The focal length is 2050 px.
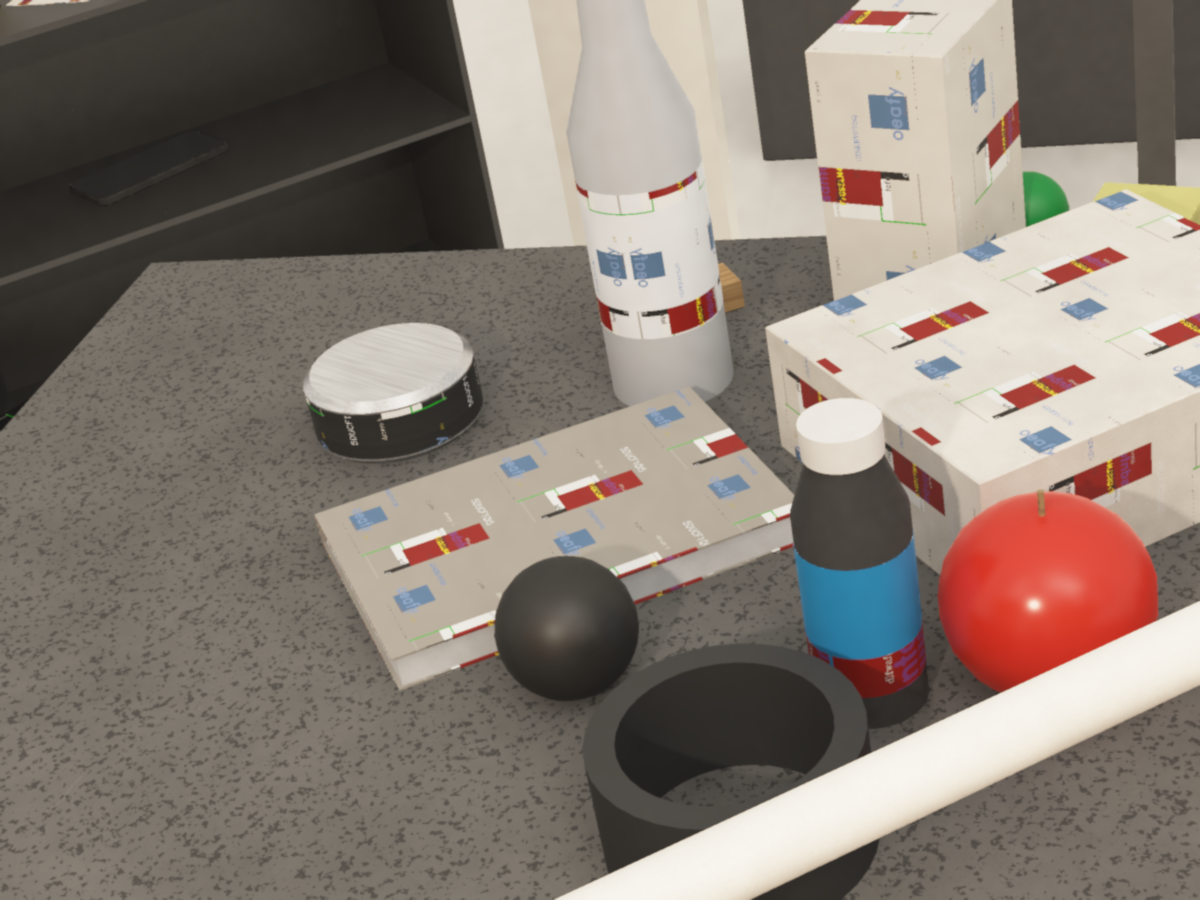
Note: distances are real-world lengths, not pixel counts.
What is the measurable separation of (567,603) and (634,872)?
318 millimetres

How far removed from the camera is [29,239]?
1.898 meters

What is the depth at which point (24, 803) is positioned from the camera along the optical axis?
81.0 centimetres

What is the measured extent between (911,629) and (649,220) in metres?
0.269

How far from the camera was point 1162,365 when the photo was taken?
0.828 metres

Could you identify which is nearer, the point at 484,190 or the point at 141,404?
the point at 141,404

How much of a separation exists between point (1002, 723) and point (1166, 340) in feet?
1.315

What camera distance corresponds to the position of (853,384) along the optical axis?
33.67 inches

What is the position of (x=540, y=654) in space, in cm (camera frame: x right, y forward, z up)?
(-2.3, 77.6, -7.8)

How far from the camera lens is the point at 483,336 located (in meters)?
1.087

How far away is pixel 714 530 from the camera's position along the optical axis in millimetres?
865

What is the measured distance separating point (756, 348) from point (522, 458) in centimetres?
15.3

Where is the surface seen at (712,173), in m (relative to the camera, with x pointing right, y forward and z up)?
(0.127, 2.315, 0.313)

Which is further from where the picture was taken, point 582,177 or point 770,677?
point 582,177

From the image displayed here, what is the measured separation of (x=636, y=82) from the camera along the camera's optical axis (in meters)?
0.913

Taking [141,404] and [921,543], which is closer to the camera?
[921,543]

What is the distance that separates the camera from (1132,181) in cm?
257.2
